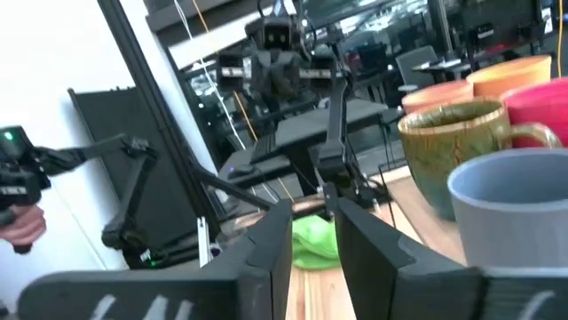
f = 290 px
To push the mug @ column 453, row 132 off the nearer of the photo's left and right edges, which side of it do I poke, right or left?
left
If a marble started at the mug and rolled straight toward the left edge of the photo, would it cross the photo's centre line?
yes
